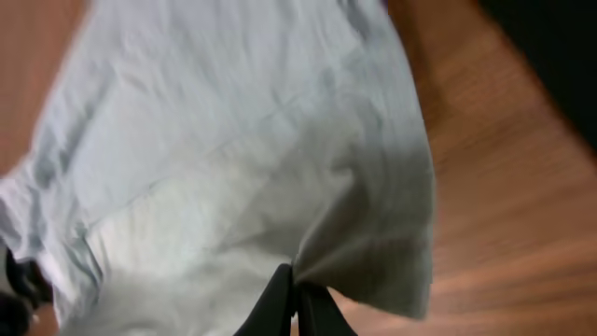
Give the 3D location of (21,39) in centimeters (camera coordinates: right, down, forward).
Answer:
(-29.3, -13.6, 32.1)

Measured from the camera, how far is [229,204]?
25.4 centimetres

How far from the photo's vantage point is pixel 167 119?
25.2cm

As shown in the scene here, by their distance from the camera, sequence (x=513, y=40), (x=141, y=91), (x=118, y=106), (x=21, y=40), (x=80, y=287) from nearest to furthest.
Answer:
(x=513, y=40) → (x=141, y=91) → (x=118, y=106) → (x=21, y=40) → (x=80, y=287)

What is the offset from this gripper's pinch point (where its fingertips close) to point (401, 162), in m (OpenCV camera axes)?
(0.061, -0.037, 0.080)

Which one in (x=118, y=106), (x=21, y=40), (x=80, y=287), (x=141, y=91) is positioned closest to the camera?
(x=141, y=91)

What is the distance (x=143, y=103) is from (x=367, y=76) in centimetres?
19.5

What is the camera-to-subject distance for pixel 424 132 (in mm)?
164

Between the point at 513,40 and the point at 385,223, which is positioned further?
the point at 385,223

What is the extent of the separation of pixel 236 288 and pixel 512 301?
0.217 meters

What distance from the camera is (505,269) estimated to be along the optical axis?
16.8 cm

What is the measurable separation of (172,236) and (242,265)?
0.089 meters

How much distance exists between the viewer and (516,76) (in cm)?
13.8

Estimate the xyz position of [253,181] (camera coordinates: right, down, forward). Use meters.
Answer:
(-0.033, 0.011, 0.234)

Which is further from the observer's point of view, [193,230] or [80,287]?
[80,287]

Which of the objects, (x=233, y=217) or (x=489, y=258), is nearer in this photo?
(x=489, y=258)

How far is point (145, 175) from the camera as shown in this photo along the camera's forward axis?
29.4 centimetres

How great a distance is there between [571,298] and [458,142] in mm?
101

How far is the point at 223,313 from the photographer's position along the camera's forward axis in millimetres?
310

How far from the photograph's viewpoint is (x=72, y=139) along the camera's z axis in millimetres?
338

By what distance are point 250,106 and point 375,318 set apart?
17.8 cm

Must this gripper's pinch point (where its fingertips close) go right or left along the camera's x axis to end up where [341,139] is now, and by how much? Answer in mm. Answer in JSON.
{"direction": "right", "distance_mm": 29}

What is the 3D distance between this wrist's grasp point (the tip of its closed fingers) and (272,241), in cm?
15.1

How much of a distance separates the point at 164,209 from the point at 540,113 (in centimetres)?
29.9

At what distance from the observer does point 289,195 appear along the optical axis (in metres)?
0.220

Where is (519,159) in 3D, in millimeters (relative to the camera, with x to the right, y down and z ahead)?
(110, -4, 147)

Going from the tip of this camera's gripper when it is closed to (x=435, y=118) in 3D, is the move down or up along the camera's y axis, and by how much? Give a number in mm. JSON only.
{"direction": "up", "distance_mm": 61}
